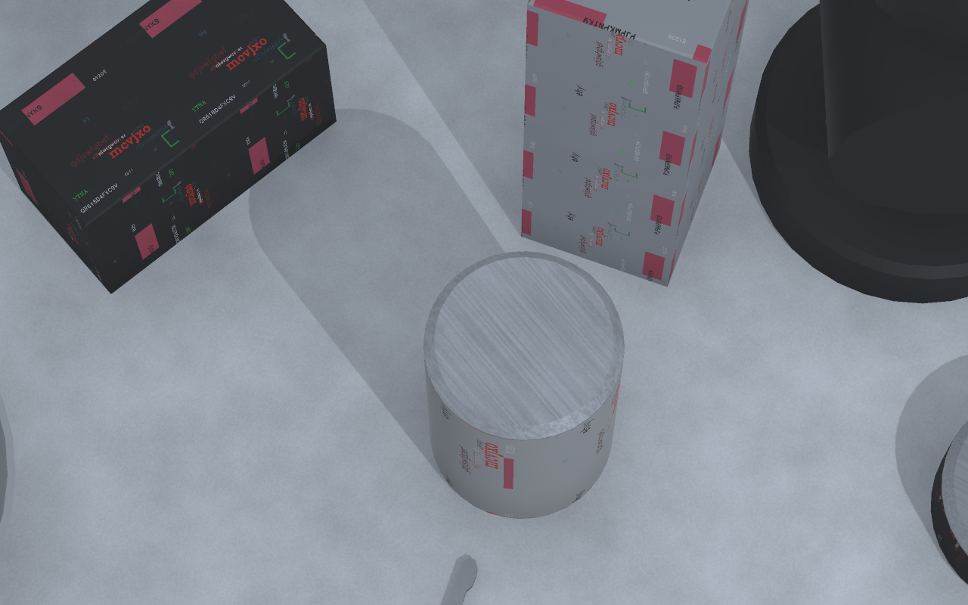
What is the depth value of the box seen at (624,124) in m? approx. 0.918 meters
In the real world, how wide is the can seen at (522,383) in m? approx. 0.071 meters
